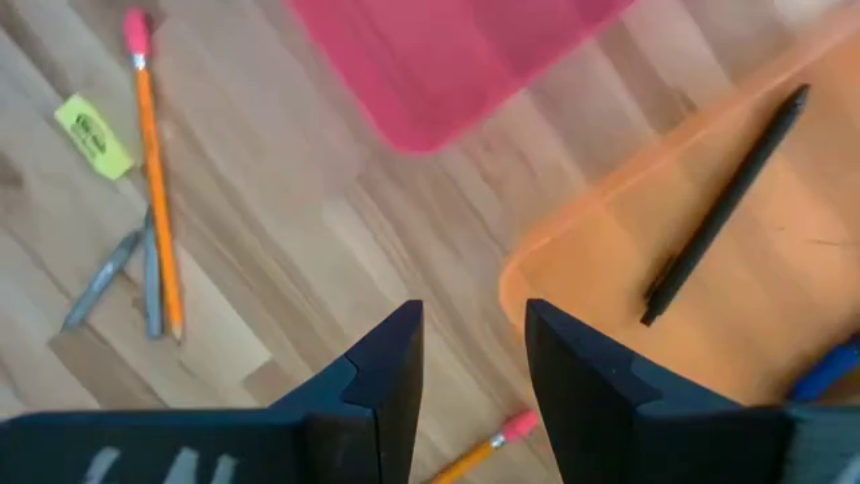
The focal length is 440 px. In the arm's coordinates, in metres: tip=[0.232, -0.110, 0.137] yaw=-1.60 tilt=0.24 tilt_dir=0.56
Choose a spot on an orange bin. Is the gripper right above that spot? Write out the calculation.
Orange bin: at (699, 270)
Where the gripper would land: (489, 234)
Error right in the image ~ 0.120 m
Error up in the image ~ -0.020 m
Image right, in the arm's axes = (cos(yaw), sin(yaw)) = (cos(-1.60), sin(-1.60)) = (-0.029, -1.000)
Image up, in the arm's axes = (-sin(yaw), cos(yaw)) = (1.000, -0.029)
Move = error right * image right + error up * image up = 0.120 * (-0.029, -1.000) + (-0.020) * (1.000, -0.029) = (-0.023, -0.119) m
Goal = tip + move = (0.232, -0.110) + (-0.023, -0.119) = (0.209, -0.229) m
Length of the move = sqrt((-0.023)**2 + (-0.119)**2) = 0.121 m
Lined up (within 0.02 m)? 0.121 >= 0.02, so no
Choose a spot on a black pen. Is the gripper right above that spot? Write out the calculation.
Black pen: at (726, 202)
Where the gripper would land: (489, 234)
Error right in the image ~ 0.126 m
Error up in the image ~ 0.021 m
Image right, in the arm's axes = (cos(yaw), sin(yaw)) = (cos(-1.60), sin(-1.60)) = (-0.029, -1.000)
Image up, in the arm's axes = (-sin(yaw), cos(yaw)) = (1.000, -0.029)
Move = error right * image right + error up * image up = 0.126 * (-0.029, -1.000) + 0.021 * (1.000, -0.029) = (0.017, -0.127) m
Goal = tip + move = (0.232, -0.110) + (0.017, -0.127) = (0.249, -0.237) m
Length of the move = sqrt(0.017**2 + (-0.127)**2) = 0.128 m
Lined up (within 0.02 m)? 0.128 >= 0.02, so no
